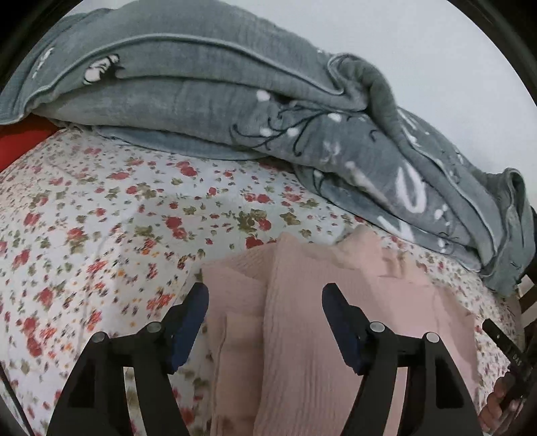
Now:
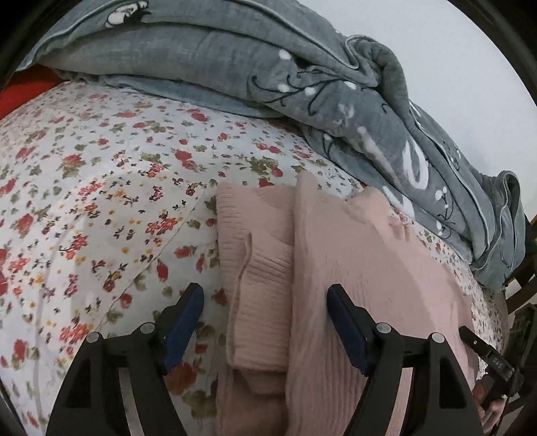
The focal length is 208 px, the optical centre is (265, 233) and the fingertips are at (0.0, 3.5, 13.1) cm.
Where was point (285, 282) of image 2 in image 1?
[258, 353]
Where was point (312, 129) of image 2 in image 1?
[302, 167]
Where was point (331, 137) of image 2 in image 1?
[322, 173]
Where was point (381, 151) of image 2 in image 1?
[372, 183]
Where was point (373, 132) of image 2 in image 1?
[362, 165]
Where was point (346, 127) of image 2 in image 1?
[334, 164]
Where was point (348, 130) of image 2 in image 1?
[337, 167]
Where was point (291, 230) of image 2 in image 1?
[264, 302]
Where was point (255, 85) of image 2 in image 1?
[237, 133]
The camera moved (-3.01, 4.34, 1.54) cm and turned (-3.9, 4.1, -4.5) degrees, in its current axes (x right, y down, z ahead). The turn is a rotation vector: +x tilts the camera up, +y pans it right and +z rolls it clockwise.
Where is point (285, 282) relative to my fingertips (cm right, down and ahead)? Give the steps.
Match in image 1: (258, 353)
Lens distortion: too large to triangulate
Depth ≈ 10.7 cm
Right of the camera = (x − centre x) × depth ÷ focal length = (285 − 265) × 10.7 ÷ 208 = 1.0 cm
Down from the camera = (y − centre y) × depth ÷ focal length = (282 − 233) × 10.7 ÷ 208 = 2.5 cm
From the fingertips = (right, down, depth) − fingertips = (1.0, 2.5, 10.7) − (0.0, 3.5, 13.1) = (1.0, -1.0, -2.4) cm
Would closing now pinch that exact spot? maybe
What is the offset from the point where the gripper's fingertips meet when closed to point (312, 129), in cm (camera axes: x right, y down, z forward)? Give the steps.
Match in image 1: (302, 167)
Lens distortion: too large to triangulate
Depth ≈ 29.3 cm
Right of the camera ≈ 7.6 cm
Down from the camera ≈ -16.4 cm
From the fingertips = (right, down, depth) − fingertips = (7.6, -16.4, 29.3) − (0.0, 3.5, 13.1) = (7.6, -19.9, 16.2) cm
Would closing now pinch that exact spot? no
